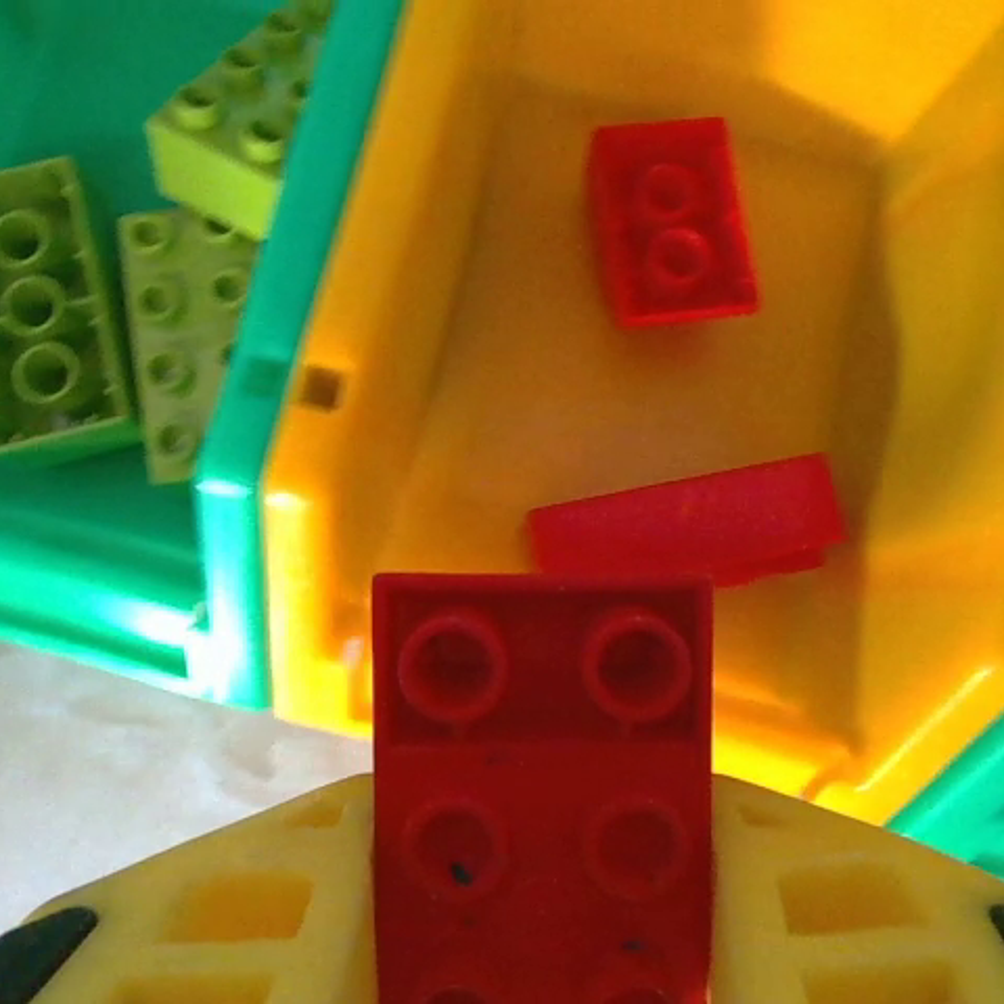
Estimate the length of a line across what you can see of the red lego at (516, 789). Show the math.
Physical size ≈ 2.9 cm
Opposite edges: (375, 789), (710, 789)
Size in the image = 710 − 375 = 335 px
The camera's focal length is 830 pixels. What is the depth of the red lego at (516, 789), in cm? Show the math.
Distance from the camera = focal length × physical size / size in the image = 830 × 2.9 / 335 = 7.2 cm
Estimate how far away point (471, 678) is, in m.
0.074
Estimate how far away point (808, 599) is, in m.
0.188
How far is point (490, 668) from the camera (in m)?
0.074
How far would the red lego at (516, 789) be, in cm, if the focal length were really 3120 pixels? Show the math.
Distance from the camera = focal length × physical size / size in the image = 3120 × 2.9 / 335 = 27.0 cm
